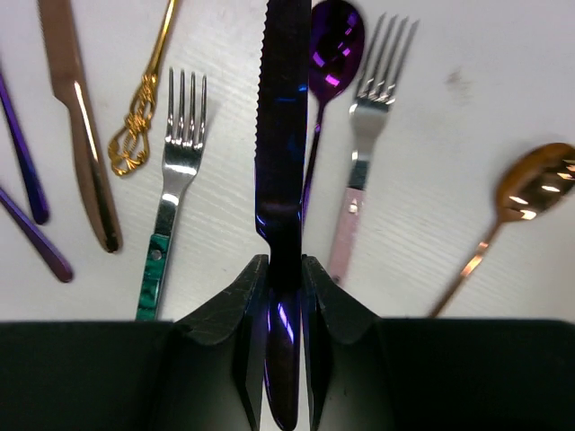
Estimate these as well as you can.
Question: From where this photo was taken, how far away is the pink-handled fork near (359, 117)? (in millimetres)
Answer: approx. 220 millimetres

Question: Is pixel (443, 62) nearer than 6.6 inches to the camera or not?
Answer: no

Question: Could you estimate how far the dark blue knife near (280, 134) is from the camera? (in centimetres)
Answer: approx. 12.5 centimetres

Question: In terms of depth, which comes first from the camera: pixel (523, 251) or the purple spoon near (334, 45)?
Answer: the purple spoon near (334, 45)

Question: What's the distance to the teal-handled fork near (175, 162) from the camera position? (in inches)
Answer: approx. 8.8 inches

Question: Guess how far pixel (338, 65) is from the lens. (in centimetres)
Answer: approx. 20.4 centimetres

